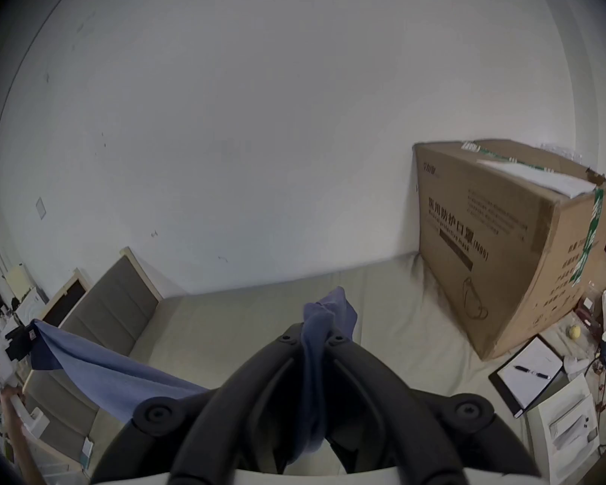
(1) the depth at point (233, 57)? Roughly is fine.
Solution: Somewhere near 22 in.
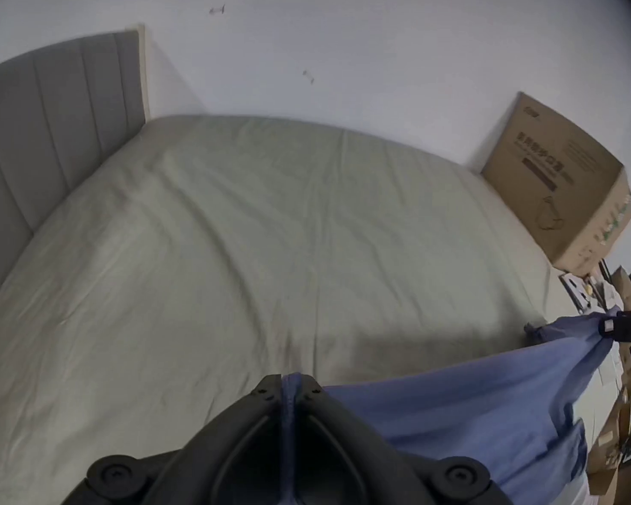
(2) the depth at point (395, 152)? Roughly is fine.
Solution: Somewhere near 31 in.
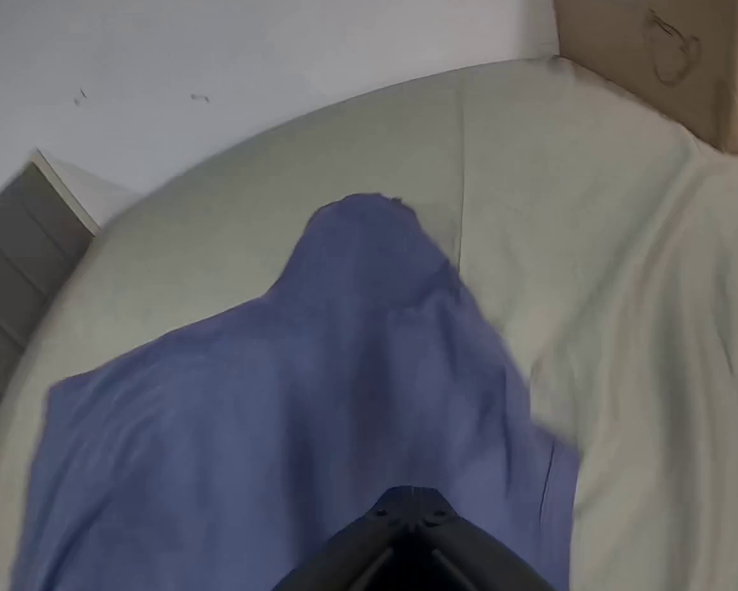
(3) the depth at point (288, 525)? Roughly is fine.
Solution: Somewhere near 8 in.
